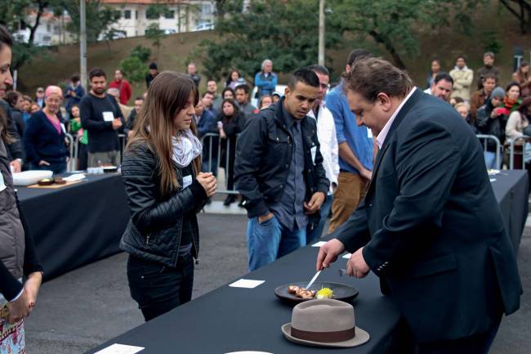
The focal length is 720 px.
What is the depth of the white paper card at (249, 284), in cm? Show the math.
Edges: (228, 285), (265, 281)
Actual size ≈ 16.9 cm
Size in the image = sqrt((265 - 228)^2 + (285 - 281)^2) = 37 px
Depth = focal length * actual size / size in the image = 720 * 16.9 / 37 = 328.9 cm
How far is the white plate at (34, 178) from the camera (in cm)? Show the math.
Edges: (12, 180), (52, 174)
Actual size ≈ 37.5 cm
Size in the image = sqrt((52 - 12)^2 + (180 - 174)^2) = 40 px
Depth = focal length * actual size / size in the image = 720 * 37.5 / 40 = 675.0 cm
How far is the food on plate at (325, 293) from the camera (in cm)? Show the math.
Edges: (315, 293), (333, 292)
Actual size ≈ 7.0 cm
Size in the image = sqrt((333 - 315)^2 + (293 - 292)^2) = 18 px
Depth = focal length * actual size / size in the image = 720 * 7.0 / 18 = 280.0 cm
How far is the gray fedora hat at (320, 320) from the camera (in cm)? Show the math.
Edges: (281, 329), (369, 335)
Actual size ≈ 29.9 cm
Size in the image = sqrt((369 - 281)^2 + (335 - 329)^2) = 88 px
Depth = focal length * actual size / size in the image = 720 * 29.9 / 88 = 244.6 cm
